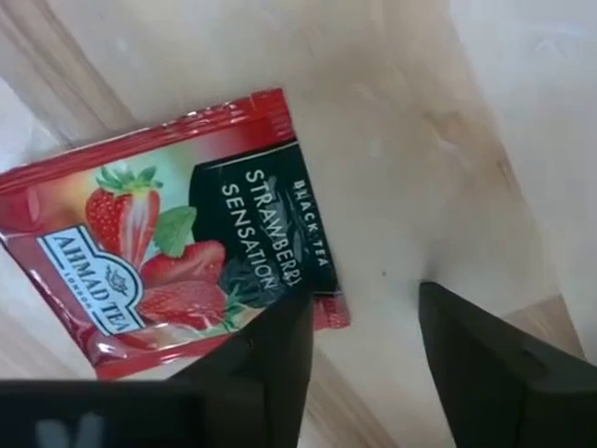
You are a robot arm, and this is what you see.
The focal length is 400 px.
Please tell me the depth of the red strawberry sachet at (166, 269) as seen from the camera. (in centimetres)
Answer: 10.5
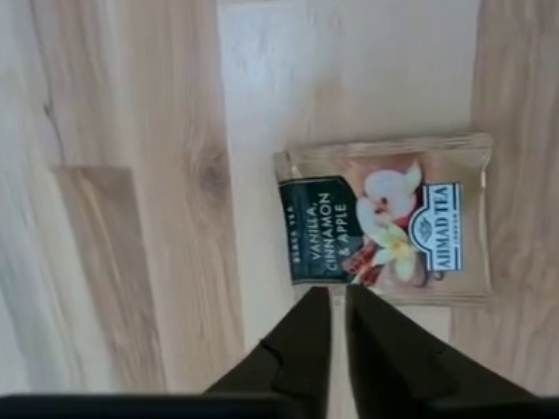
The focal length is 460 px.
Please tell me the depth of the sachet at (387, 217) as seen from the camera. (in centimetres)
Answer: 17.0
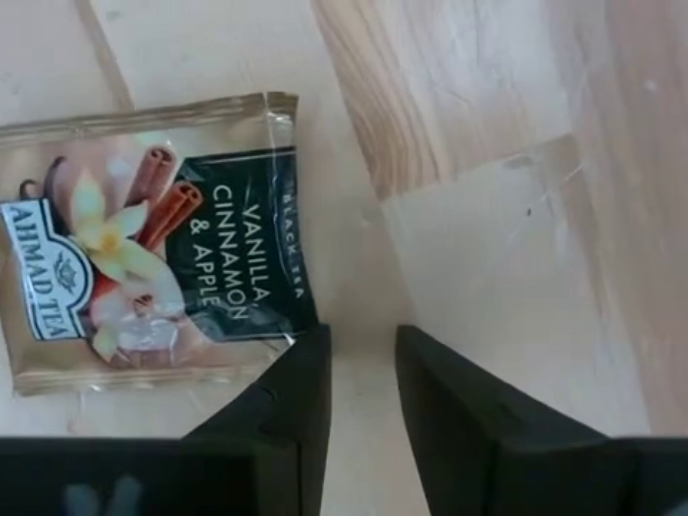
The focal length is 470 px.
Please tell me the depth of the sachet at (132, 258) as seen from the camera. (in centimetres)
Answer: 10.0
